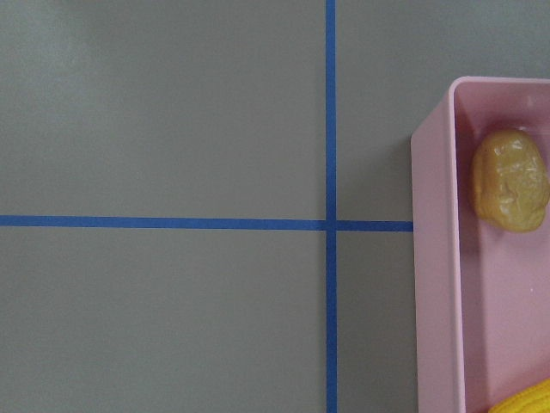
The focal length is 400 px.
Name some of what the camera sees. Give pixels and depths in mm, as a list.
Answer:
- potato (510, 179): 349 mm

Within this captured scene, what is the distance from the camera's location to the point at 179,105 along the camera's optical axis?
400 millimetres

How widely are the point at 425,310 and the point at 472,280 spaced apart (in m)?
0.067

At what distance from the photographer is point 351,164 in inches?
15.69

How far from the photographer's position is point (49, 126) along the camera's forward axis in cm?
39.4

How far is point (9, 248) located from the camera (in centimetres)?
38.2

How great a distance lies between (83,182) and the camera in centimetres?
39.0

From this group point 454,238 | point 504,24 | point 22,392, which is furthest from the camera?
point 504,24

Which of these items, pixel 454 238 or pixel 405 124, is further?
pixel 405 124

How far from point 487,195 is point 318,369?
0.223 metres

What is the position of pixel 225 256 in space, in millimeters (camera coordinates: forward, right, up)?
(386, -48, -46)

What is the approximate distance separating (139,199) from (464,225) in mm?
319

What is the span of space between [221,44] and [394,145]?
20.3 cm

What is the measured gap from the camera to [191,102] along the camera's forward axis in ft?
1.314

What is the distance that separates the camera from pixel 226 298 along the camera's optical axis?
0.382 m

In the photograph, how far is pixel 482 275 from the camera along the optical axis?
1.270 ft

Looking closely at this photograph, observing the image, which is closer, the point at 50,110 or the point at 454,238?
the point at 454,238

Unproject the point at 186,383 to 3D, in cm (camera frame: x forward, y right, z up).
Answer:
(37.4, -8.4, -16.3)
